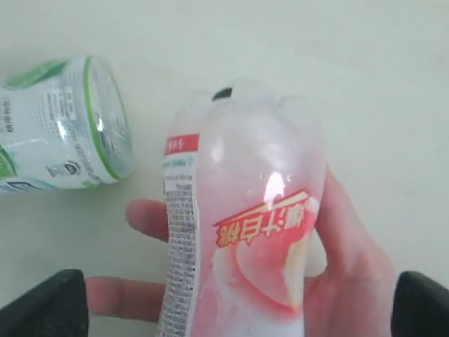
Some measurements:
Input: Before grasping the lime-green label at pixel (49, 69), what lateral and vertical alignment move is needed?
Output: Needs 9.6 centimetres to the left and 5.5 centimetres up to point at the lime-green label at pixel (49, 69).
Input: How far forward, along the gripper's axis, is the lime-green label at pixel (49, 69) from the tips of the jaws?
Output: 11.9 centimetres.
